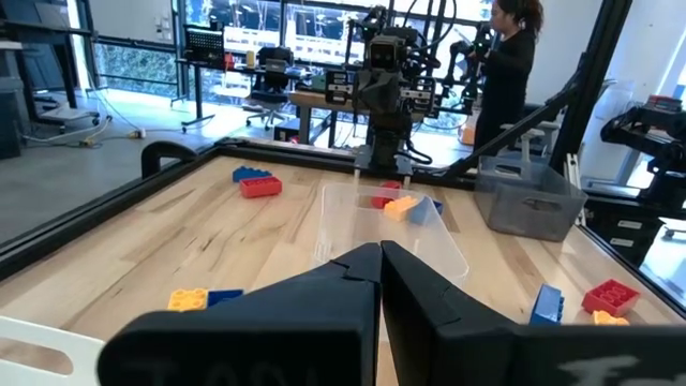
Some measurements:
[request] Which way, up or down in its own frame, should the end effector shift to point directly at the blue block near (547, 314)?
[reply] down
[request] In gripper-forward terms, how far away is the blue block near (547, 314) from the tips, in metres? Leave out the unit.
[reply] 0.196
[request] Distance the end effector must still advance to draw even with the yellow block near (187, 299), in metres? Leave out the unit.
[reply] 0.165
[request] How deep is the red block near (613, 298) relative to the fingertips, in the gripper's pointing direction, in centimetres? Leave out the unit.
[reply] 23.6
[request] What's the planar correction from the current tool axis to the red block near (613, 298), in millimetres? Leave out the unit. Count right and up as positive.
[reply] (296, -190)
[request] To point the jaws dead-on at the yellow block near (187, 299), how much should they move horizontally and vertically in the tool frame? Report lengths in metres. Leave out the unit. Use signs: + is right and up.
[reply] (-0.155, -0.139)
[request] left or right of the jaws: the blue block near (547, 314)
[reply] right
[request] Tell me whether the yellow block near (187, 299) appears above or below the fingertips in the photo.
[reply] below
